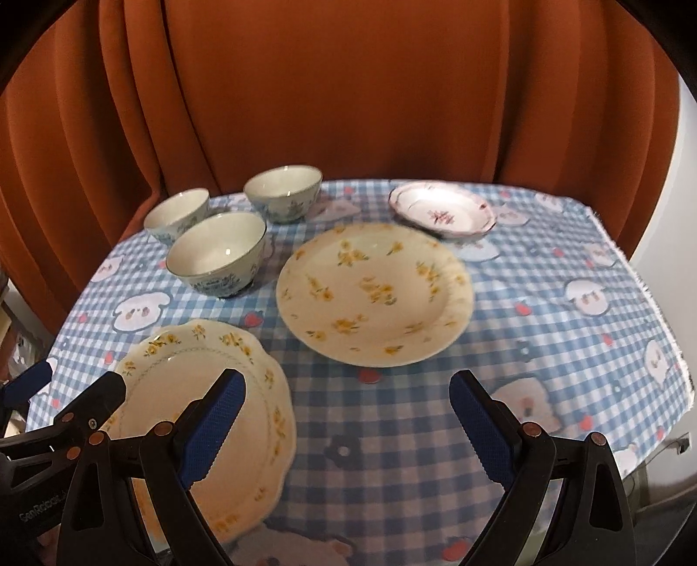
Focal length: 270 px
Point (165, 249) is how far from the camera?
40 cm
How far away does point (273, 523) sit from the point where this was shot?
15 cm
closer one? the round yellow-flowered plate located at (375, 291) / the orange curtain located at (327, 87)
the round yellow-flowered plate
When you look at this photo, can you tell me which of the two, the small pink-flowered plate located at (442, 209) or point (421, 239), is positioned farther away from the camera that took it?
the small pink-flowered plate located at (442, 209)
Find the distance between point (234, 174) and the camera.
49 cm
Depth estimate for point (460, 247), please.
36 cm
